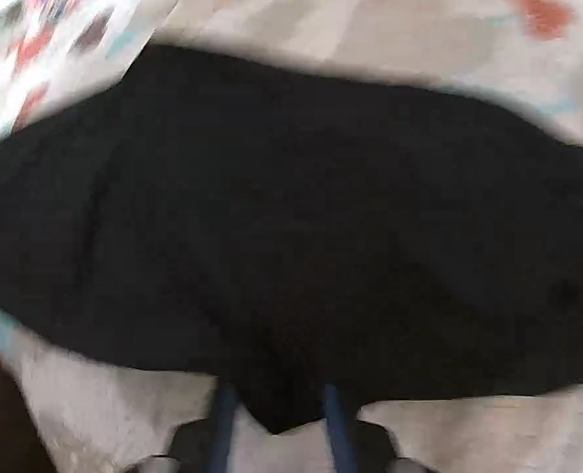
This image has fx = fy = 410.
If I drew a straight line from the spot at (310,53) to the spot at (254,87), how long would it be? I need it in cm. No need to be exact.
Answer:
Around 5 cm, point to point.
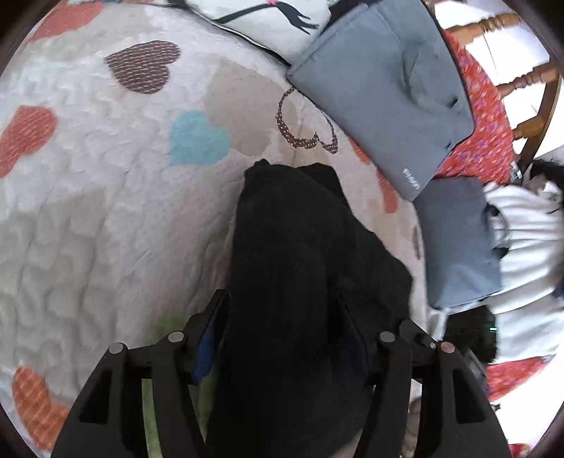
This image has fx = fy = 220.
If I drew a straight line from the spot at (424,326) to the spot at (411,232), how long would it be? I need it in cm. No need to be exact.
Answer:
Around 24 cm, point to point.
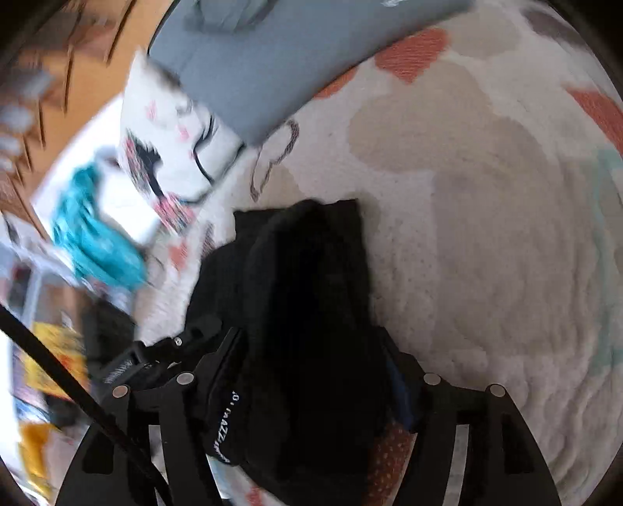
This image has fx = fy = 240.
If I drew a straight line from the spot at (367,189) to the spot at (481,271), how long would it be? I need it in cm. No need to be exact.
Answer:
Around 8 cm, point to point.
